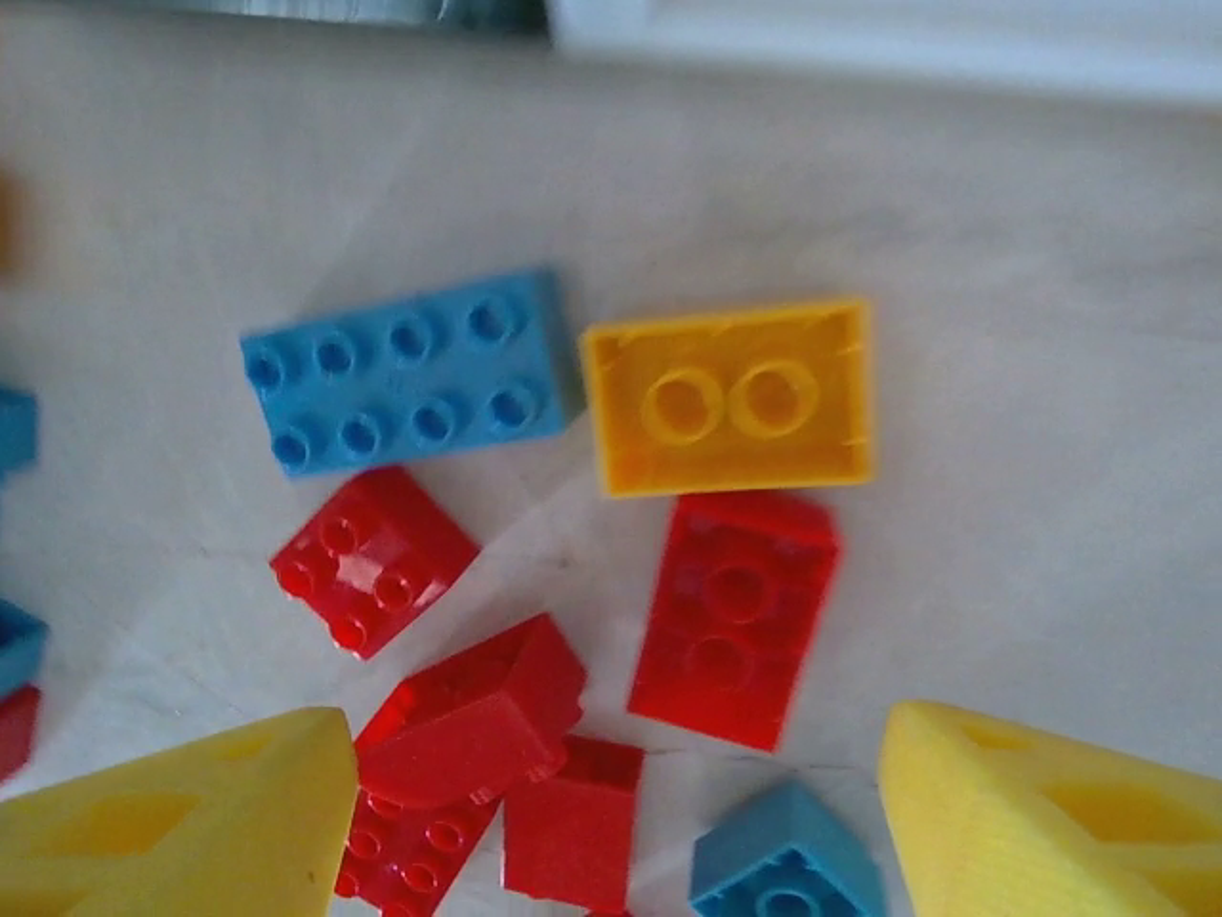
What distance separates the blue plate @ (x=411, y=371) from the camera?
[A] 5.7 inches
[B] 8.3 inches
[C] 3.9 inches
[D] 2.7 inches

A

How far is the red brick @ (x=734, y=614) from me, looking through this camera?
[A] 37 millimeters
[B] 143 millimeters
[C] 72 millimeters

B

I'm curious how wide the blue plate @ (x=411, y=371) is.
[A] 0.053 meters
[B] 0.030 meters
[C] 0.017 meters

B

